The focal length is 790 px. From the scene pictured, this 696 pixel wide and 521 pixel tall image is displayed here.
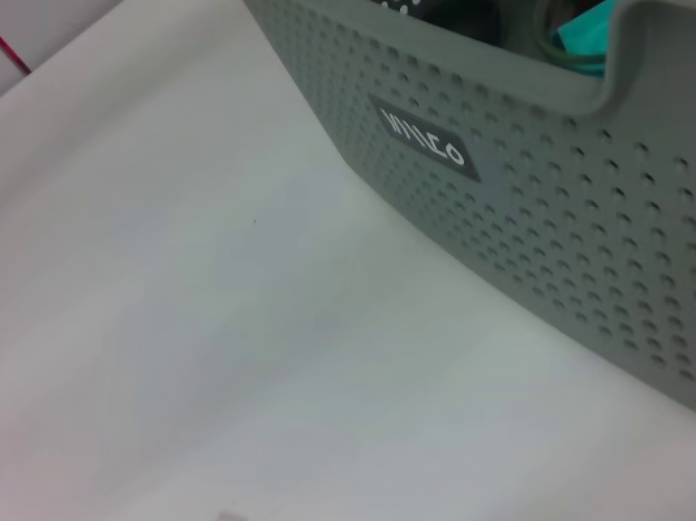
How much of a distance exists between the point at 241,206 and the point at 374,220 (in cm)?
9.7

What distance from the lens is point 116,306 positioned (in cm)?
46.5

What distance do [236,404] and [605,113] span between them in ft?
0.837

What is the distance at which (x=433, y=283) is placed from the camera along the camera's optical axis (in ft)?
1.215

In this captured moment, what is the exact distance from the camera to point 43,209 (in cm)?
57.0

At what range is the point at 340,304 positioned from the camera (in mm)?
388

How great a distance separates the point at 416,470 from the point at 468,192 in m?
0.115

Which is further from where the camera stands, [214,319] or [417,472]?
[214,319]

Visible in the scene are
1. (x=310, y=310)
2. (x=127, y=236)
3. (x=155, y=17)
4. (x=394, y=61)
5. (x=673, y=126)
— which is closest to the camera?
(x=673, y=126)

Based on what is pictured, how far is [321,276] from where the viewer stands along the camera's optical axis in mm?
405

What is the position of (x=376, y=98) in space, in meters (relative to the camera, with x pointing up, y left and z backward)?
(0.060, -0.010, -0.292)

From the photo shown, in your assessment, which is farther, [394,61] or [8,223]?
[8,223]

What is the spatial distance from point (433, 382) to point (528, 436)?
0.050 m

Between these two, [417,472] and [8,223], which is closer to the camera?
[417,472]

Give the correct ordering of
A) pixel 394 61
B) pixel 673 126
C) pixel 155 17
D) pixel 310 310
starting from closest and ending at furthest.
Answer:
1. pixel 673 126
2. pixel 394 61
3. pixel 310 310
4. pixel 155 17

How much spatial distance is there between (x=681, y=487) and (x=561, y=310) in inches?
2.85

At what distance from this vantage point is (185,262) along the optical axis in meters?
0.461

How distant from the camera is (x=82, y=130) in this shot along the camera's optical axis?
61.5 centimetres

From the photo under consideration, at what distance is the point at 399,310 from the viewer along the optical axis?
369 mm

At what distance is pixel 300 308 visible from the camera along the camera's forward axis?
0.398 metres

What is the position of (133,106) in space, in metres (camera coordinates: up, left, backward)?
(0.117, 0.162, -0.603)

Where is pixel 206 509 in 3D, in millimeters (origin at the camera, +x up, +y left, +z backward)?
(-110, 62, -349)

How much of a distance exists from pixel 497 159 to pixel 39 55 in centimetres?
60.3
